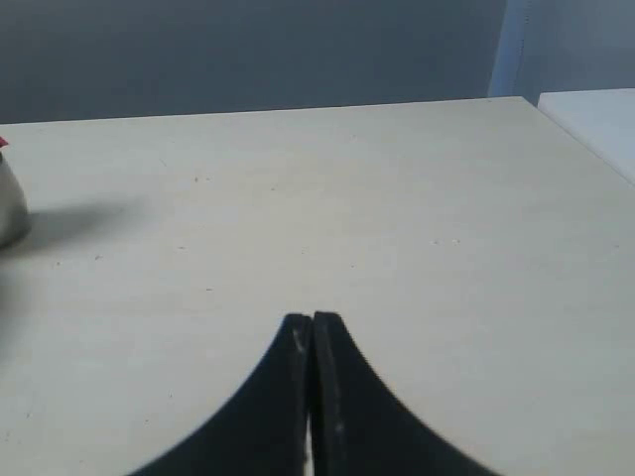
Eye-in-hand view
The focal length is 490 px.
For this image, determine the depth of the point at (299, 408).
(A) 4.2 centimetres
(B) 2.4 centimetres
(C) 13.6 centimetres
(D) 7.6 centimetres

(D)

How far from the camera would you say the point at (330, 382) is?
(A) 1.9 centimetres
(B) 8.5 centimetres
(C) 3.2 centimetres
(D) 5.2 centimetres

(B)

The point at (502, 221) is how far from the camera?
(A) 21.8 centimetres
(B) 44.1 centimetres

(B)

